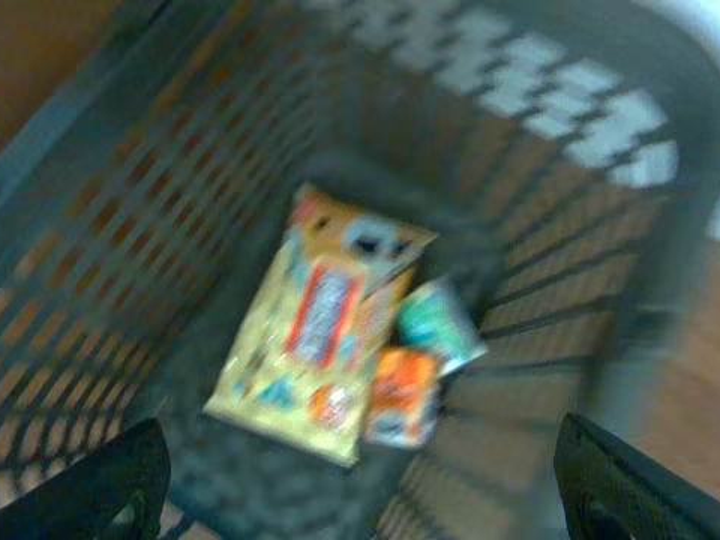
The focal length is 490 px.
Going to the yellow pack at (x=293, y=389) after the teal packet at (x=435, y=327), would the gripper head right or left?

left

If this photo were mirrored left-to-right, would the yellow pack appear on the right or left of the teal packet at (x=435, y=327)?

right

